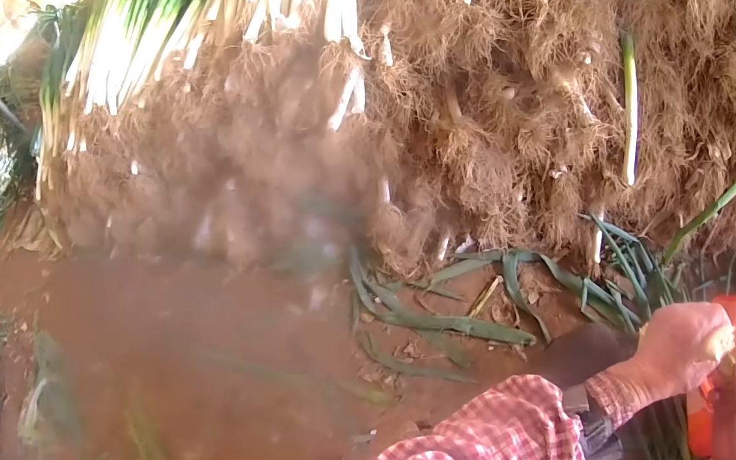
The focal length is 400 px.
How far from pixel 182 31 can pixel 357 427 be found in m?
0.999

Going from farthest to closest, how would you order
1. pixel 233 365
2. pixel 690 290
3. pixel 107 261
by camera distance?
pixel 107 261 → pixel 233 365 → pixel 690 290

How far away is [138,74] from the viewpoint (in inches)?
34.78

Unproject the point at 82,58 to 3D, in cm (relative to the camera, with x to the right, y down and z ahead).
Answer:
(-84.1, -53.7, 90.3)

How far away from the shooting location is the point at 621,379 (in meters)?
0.287

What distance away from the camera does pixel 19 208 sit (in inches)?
89.99

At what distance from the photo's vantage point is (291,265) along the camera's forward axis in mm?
1030

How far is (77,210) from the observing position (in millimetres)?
1229

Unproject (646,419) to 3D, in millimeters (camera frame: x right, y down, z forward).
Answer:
(556, 351, 573)

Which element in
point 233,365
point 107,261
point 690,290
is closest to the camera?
point 690,290

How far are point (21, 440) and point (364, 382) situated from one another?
61.00 inches

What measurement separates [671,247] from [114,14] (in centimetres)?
148.3

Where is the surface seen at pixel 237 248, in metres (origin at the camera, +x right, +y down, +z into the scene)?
(-0.359, 0.050, 1.067)

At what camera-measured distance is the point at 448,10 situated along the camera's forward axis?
0.597 metres

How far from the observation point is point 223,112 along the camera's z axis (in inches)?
31.87

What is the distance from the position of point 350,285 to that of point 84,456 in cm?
107.4

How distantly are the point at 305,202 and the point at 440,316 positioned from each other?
0.409 m

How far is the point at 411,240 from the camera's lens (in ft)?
2.982

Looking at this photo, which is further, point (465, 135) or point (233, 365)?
point (233, 365)

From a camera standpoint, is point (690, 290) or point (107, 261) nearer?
point (690, 290)

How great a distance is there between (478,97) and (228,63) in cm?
50.1

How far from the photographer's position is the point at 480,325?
841 millimetres
